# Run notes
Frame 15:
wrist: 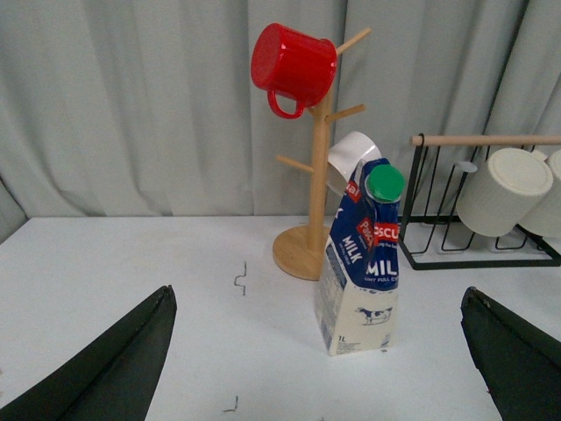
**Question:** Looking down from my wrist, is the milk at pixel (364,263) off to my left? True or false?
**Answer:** false

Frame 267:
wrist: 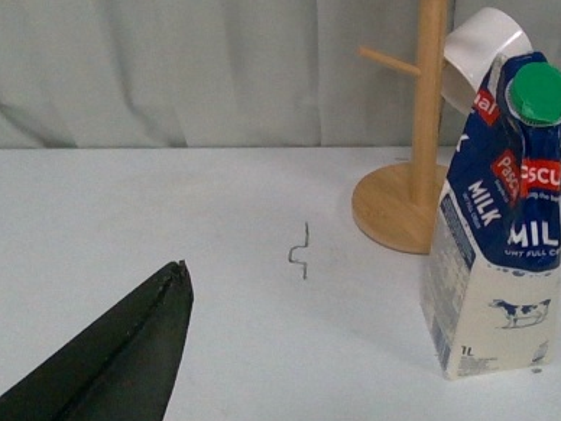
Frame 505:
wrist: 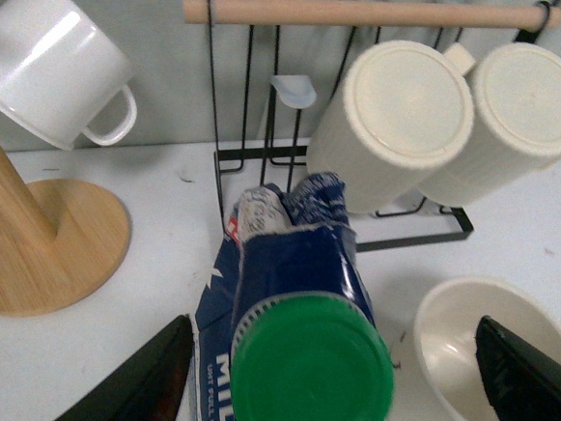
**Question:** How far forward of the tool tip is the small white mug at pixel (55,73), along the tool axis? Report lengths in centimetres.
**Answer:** The small white mug at pixel (55,73) is 13.4 cm ahead.

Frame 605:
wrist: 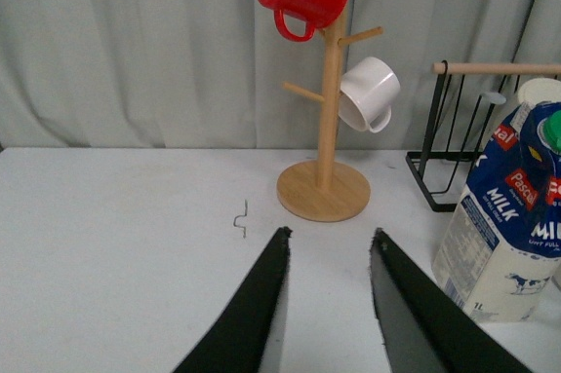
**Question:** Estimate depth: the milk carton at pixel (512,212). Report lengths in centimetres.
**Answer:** It's roughly 30.8 cm from the lens.

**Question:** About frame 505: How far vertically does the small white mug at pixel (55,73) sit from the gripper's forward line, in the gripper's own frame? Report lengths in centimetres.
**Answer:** Target offset 4.5 cm up.

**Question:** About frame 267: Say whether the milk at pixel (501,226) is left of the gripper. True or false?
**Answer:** false

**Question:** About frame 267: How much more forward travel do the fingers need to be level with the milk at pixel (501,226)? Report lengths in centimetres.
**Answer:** I'd say 17.3 cm.

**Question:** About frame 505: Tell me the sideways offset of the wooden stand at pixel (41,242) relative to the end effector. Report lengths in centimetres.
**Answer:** 19.0 cm to the left to line up with the wooden stand at pixel (41,242).

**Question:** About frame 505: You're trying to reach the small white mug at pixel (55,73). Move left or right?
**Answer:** Left, as far as I can tell.

